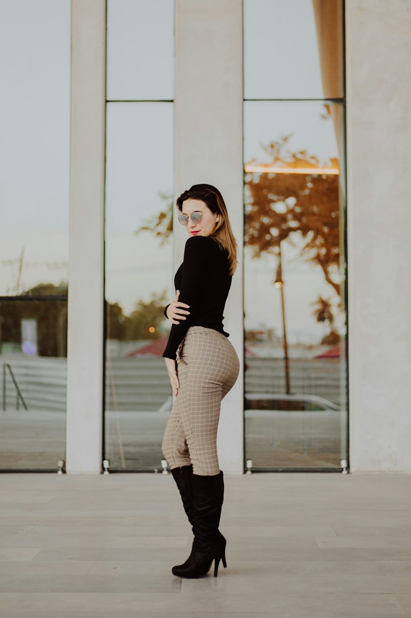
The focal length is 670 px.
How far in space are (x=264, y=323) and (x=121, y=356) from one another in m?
1.34

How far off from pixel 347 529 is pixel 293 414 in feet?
7.32

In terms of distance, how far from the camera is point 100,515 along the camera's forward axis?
4.34 metres

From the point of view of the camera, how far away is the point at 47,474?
5.99 metres

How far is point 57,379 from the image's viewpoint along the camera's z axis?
242 inches

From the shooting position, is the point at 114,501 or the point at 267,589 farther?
the point at 114,501

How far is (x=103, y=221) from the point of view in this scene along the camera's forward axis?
19.9ft

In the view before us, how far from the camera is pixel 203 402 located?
301 centimetres

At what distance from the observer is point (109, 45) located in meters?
6.25

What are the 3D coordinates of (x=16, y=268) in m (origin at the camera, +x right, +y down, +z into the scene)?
(-1.74, -0.38, 6.20)

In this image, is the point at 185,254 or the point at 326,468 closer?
the point at 185,254

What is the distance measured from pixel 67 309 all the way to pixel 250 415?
1916 mm

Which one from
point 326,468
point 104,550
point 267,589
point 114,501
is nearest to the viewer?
point 267,589

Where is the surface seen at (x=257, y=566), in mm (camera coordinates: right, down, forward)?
(251, 1250, 3252)

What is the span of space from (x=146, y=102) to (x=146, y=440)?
313 cm

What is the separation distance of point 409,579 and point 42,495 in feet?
9.58

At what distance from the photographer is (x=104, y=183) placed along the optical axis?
6.13m

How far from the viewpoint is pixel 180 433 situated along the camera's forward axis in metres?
3.08

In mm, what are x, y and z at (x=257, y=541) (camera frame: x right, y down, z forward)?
(289, 1289, 3718)

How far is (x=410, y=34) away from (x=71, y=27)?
3089 millimetres

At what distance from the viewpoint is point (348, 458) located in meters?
6.04

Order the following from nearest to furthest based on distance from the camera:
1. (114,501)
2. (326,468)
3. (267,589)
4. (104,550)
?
(267,589)
(104,550)
(114,501)
(326,468)

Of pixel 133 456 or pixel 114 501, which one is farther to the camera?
pixel 133 456
